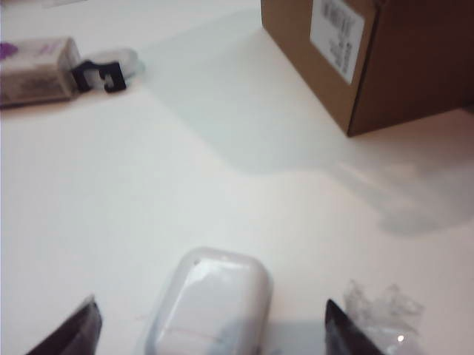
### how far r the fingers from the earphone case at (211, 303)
4.6 cm

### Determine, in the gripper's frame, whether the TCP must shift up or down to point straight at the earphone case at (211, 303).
down

